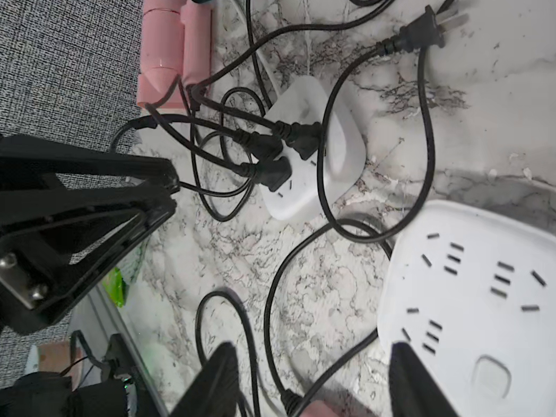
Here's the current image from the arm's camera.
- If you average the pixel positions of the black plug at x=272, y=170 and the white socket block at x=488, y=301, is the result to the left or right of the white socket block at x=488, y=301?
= left
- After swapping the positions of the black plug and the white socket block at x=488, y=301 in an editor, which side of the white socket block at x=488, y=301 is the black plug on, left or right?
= right
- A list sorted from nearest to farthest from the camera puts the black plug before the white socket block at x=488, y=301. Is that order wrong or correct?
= wrong
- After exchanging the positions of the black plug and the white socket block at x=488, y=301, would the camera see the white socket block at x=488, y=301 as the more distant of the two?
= yes
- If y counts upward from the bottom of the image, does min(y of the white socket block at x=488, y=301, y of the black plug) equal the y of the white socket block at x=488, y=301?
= yes
